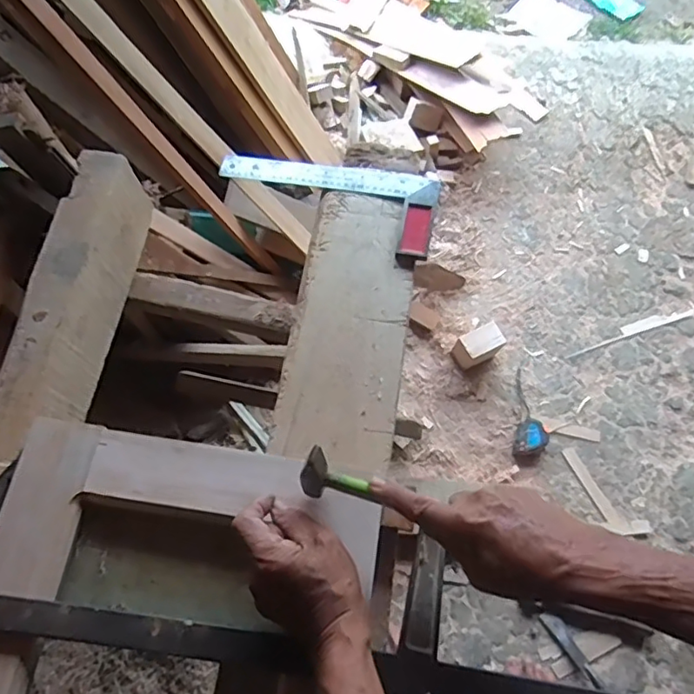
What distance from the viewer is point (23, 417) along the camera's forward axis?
64.7 centimetres

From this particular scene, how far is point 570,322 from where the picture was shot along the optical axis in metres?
1.451

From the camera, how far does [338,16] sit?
1800 millimetres

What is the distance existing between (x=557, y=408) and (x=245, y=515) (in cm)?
107.2

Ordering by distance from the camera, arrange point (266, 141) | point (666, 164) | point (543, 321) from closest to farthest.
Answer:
point (266, 141), point (543, 321), point (666, 164)

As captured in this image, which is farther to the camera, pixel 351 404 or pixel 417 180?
pixel 417 180

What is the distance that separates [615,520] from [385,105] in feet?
4.073

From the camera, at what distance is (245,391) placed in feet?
2.905

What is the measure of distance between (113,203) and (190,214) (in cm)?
40.5

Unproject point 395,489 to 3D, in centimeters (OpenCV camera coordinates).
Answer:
(3.9, 11.5, 46.8)

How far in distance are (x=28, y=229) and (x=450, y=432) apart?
95.0 centimetres

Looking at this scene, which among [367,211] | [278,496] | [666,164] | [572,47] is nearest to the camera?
[278,496]

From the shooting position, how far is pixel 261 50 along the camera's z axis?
3.928 ft

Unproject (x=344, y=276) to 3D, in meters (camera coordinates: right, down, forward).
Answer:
(-0.003, -0.087, 0.718)

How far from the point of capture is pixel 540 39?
6.042 ft

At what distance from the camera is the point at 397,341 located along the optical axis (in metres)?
0.688

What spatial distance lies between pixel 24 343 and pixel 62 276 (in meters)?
0.091

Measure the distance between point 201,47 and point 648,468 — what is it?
128.5 cm

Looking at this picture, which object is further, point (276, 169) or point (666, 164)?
point (666, 164)

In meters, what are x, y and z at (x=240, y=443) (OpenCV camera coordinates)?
(-0.228, 0.208, 1.235)

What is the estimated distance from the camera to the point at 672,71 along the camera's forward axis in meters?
1.702

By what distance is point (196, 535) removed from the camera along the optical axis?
54.1 centimetres
